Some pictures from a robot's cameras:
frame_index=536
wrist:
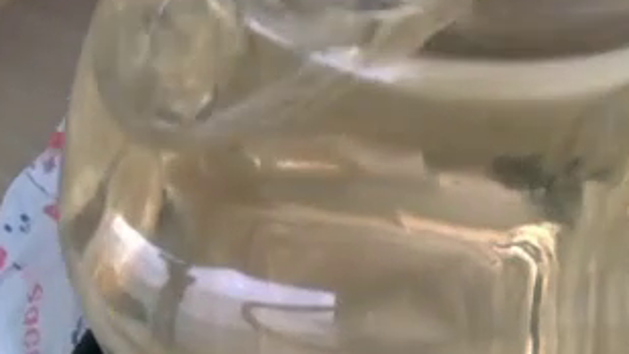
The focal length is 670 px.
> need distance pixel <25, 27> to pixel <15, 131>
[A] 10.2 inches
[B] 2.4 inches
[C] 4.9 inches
[C]
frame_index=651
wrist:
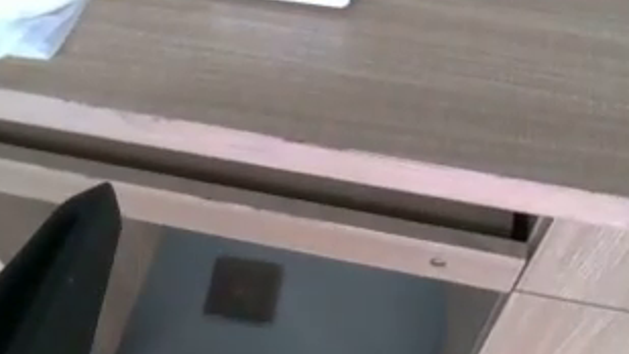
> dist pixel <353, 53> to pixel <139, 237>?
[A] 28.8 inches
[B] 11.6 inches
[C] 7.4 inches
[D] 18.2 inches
[A]
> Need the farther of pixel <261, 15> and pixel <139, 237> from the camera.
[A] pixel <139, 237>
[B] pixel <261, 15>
[A]
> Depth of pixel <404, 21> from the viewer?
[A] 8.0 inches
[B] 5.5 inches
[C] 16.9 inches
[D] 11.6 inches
[C]
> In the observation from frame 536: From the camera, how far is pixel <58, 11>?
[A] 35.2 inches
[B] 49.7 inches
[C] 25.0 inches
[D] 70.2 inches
[C]
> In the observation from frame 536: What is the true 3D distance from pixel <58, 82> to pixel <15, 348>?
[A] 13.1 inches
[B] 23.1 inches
[A]
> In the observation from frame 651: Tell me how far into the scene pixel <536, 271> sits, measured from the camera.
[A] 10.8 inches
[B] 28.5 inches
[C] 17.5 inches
[C]
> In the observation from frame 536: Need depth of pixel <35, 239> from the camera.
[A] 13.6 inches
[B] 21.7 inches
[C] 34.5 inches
[A]
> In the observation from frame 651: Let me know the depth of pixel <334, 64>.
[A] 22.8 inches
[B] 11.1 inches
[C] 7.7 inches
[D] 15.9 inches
[D]
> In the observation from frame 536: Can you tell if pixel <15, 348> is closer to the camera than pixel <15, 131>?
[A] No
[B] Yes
[B]
